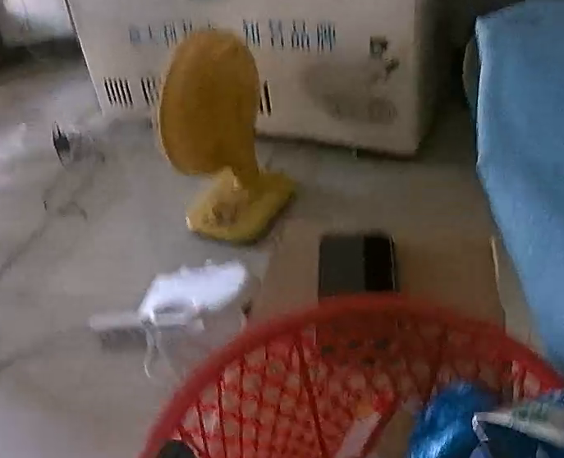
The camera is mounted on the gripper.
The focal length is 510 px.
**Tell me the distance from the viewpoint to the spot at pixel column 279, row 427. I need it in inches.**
11.5

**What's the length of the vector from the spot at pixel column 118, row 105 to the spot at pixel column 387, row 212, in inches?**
37.2

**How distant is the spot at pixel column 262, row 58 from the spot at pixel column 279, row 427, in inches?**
42.2

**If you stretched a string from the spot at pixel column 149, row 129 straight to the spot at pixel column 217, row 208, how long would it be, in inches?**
23.5

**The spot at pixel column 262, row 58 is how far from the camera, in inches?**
47.7

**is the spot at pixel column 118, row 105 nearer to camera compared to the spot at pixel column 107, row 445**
no

